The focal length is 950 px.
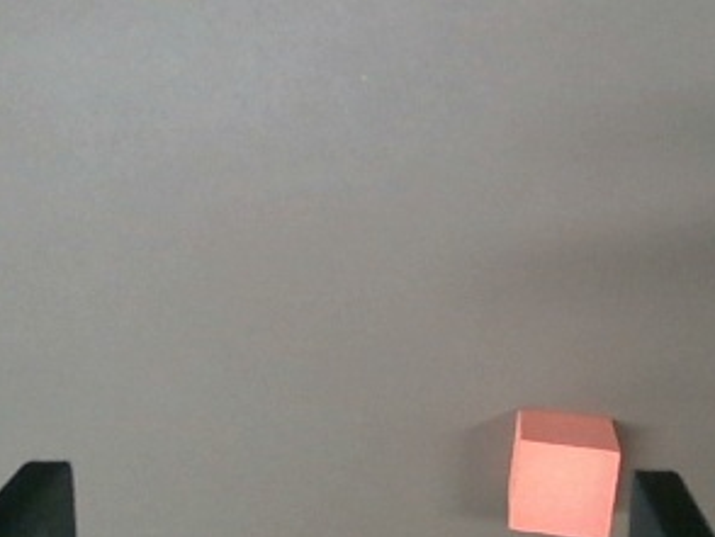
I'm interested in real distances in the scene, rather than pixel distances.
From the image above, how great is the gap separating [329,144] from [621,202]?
0.198 m

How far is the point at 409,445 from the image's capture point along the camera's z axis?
66.9 cm

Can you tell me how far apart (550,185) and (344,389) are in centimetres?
20.1

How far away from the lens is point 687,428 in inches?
25.08

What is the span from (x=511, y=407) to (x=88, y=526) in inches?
12.63

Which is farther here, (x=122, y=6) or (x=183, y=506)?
(x=183, y=506)

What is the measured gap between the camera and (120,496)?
711 mm

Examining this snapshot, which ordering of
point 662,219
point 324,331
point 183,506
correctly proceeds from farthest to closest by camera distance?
point 183,506 → point 324,331 → point 662,219

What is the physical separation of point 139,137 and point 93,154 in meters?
0.036

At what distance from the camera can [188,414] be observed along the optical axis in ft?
2.262

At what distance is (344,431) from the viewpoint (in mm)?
674

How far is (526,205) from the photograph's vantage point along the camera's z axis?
622mm

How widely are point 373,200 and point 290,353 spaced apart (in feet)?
0.403

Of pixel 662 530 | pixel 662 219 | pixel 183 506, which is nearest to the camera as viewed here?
pixel 662 530

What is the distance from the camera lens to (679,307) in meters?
0.620

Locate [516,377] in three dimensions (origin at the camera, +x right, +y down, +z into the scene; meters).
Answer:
(0.109, 0.073, 0.648)

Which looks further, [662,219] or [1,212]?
[1,212]

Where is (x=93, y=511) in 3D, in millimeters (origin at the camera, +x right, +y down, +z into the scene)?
(-190, 174, 716)

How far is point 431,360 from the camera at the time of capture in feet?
2.146

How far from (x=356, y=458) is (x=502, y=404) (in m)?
0.109

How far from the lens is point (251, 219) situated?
653 mm

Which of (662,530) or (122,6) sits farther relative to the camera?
(122,6)

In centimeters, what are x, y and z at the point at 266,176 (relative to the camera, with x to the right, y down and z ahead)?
(-6.2, -6.4, 64.5)
